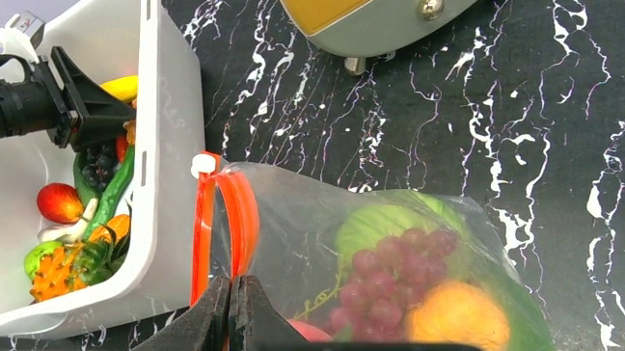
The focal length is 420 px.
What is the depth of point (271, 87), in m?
0.524
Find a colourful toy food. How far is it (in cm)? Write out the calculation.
Location: (57, 198)
Endpoints: (37, 203), (81, 203)
Size in pixels = 81 - 37 = 44 px
Physical size ≈ 6.0 cm
Distance from the camera = focal length × physical size / size in pixels = 420 × 6.0 / 44 = 57.3 cm
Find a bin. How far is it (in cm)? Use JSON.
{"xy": [120, 38], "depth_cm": 57.1}
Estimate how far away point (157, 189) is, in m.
0.354
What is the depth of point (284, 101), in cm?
50.6
